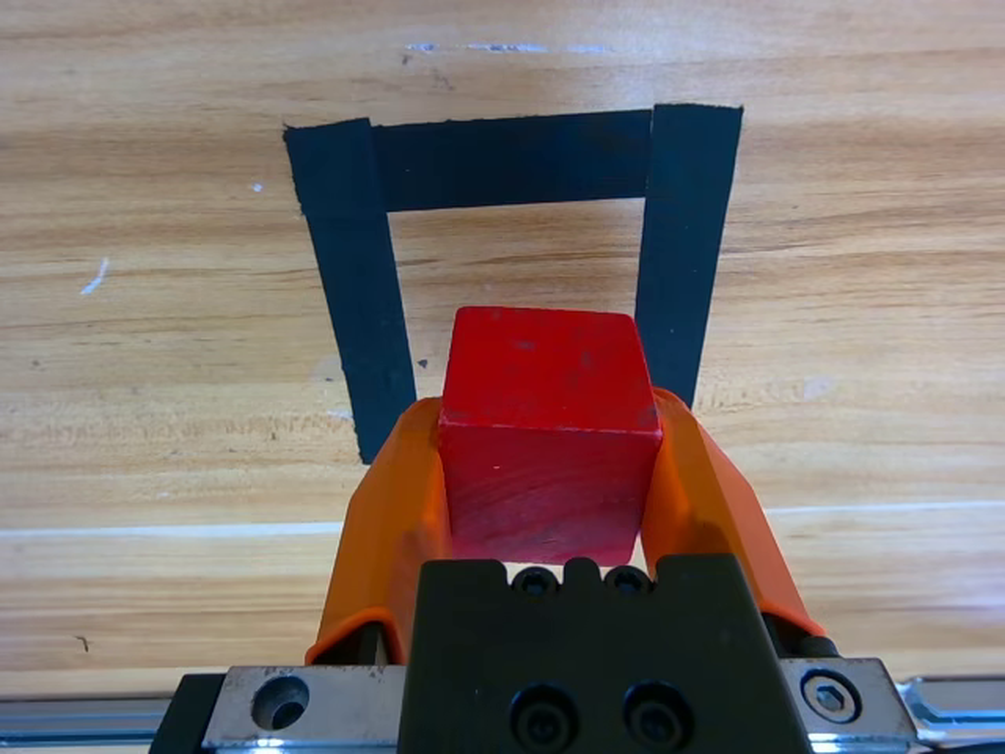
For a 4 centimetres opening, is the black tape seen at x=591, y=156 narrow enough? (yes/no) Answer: Yes
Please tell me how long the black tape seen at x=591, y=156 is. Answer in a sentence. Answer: In the real world, the longest dimension of the black tape seen at x=591, y=156 is about 6.2 centimetres.
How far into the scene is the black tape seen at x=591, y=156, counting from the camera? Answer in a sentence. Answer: Along the camera's viewing axis, the black tape seen at x=591, y=156 is 14.2 centimetres out.
